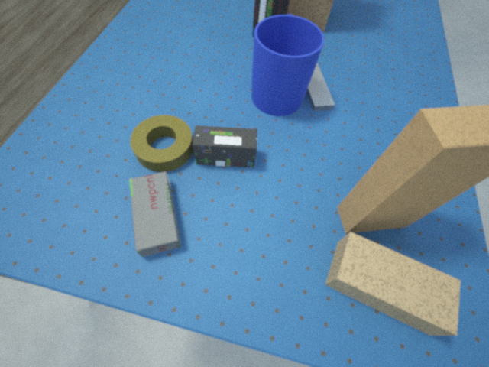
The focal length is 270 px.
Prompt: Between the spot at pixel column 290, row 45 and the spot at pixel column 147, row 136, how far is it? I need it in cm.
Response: 20.4

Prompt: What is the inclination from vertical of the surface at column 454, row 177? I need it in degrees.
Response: 0

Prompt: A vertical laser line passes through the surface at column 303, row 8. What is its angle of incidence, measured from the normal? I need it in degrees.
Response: 90

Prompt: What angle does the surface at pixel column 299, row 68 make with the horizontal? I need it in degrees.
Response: 89

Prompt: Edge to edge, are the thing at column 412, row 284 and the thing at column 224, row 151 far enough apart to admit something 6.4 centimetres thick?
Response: Yes

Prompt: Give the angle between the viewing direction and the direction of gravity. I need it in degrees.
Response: 29

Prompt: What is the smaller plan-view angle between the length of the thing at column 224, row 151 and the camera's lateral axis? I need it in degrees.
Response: 2

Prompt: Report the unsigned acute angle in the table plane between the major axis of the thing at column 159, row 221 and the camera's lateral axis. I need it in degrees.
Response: 74

